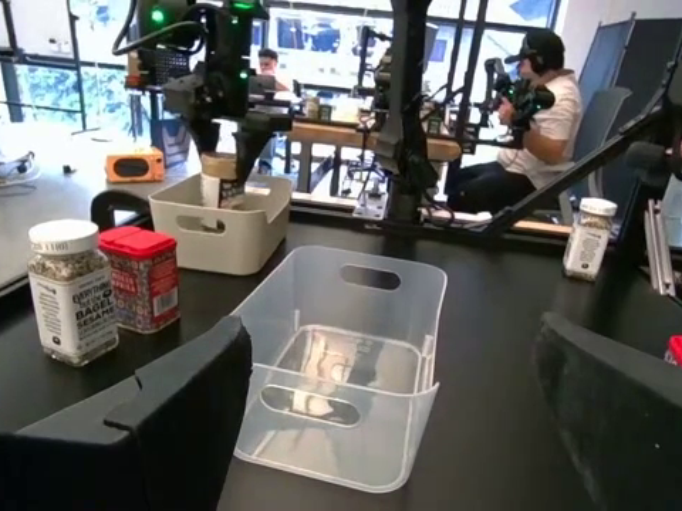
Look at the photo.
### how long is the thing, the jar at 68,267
~119 mm.

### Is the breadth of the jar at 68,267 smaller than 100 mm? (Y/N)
Y.

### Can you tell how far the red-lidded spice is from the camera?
~407 mm.

